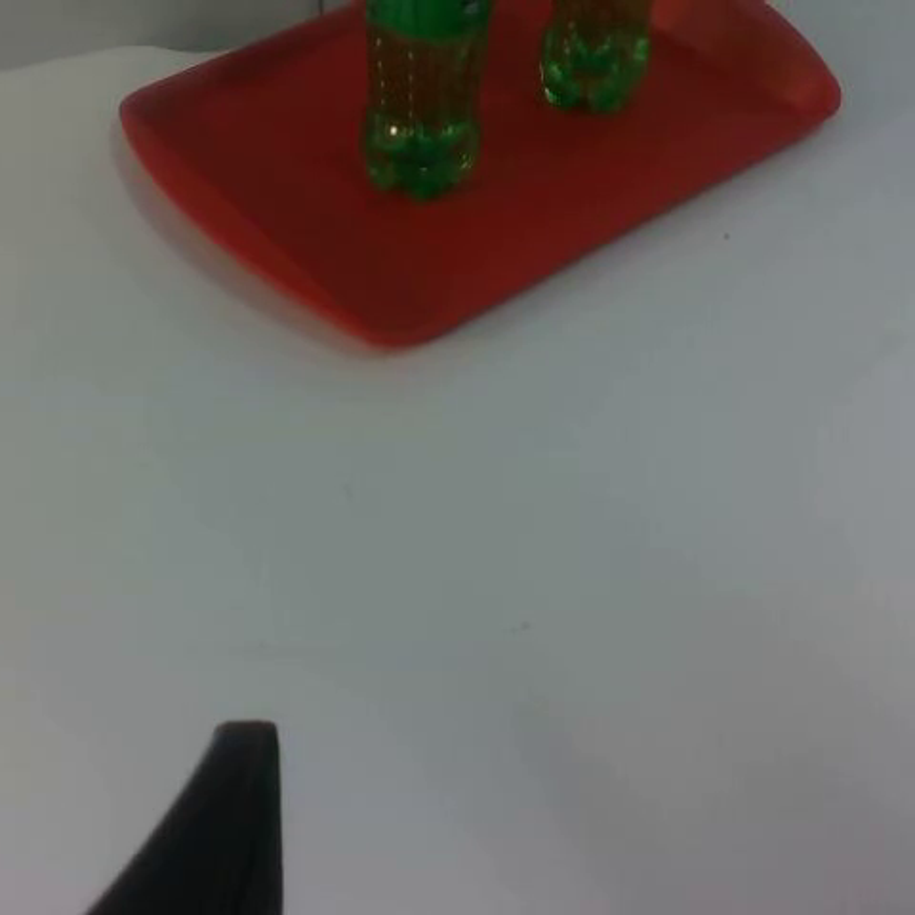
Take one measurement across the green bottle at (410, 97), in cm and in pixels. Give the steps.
Actual size ~ 5.6 cm
Edge pixels: (368, 96), (476, 99)
Size in pixels = sqrt((476 - 368)**2 + (99 - 96)**2) = 108 px
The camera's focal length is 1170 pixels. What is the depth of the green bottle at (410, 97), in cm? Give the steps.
Distance = focal length * actual size / size in pixels = 1170 * 5.6 / 108 = 60.7 cm
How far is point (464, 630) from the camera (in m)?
0.46
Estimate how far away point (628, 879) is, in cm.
40.1
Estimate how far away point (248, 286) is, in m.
0.59
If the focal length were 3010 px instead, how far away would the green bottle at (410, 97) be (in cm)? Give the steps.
Distance = focal length * actual size / size in pixels = 3010 * 5.6 / 108 = 156.1 cm
